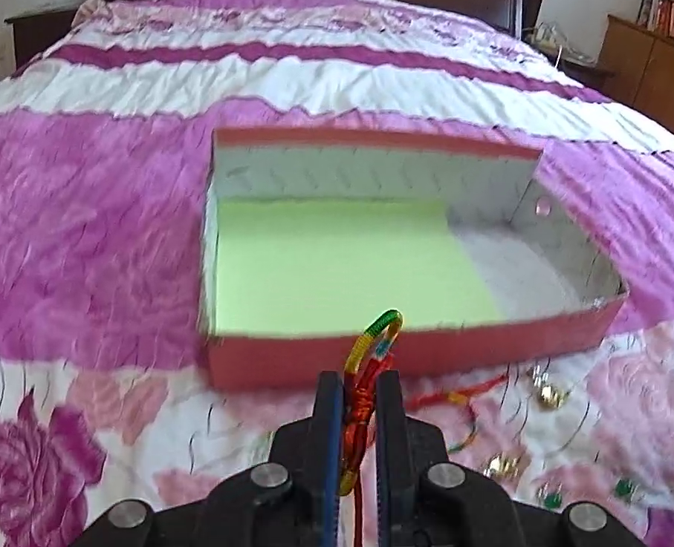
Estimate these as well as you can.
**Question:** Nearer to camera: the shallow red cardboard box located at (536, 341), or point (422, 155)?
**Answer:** the shallow red cardboard box located at (536, 341)

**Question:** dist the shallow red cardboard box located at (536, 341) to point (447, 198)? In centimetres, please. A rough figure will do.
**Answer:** about 16 cm

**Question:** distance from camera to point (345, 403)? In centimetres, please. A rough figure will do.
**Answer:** about 11 cm

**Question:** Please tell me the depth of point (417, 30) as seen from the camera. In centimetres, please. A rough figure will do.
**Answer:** about 121 cm

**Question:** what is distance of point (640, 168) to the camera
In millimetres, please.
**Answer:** about 616 mm

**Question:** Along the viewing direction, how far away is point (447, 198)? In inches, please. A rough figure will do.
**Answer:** about 15 in

